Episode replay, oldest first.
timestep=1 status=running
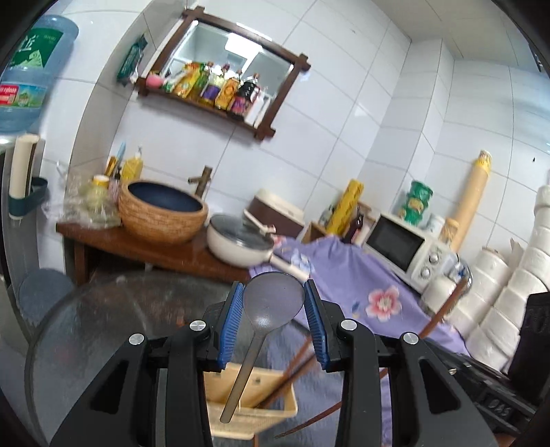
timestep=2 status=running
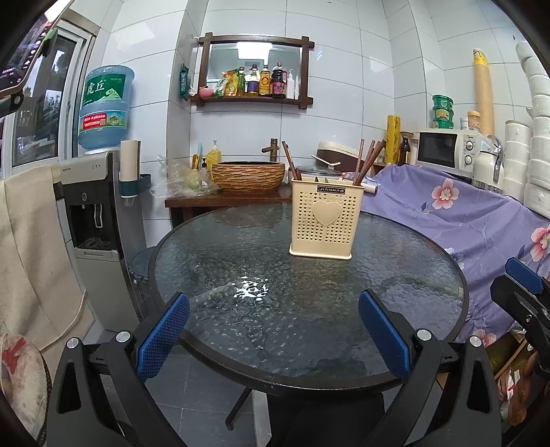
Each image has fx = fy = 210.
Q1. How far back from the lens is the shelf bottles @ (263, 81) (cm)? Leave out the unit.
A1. 105.2

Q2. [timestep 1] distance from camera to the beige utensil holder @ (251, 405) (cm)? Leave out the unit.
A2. 26.0

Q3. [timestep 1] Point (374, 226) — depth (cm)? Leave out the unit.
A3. 106.5

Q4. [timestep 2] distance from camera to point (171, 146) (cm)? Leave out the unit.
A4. 91.7

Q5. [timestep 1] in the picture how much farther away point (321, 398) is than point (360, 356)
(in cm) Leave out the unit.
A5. 31.6

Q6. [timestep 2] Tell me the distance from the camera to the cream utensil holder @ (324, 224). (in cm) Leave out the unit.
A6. 40.4

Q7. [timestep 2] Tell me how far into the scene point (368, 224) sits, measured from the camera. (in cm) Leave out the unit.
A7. 66.3

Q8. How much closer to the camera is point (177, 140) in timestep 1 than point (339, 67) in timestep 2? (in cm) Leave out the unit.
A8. 22.0

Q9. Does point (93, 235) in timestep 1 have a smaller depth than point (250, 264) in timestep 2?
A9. no

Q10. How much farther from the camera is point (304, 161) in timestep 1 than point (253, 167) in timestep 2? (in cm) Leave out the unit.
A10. 28.3

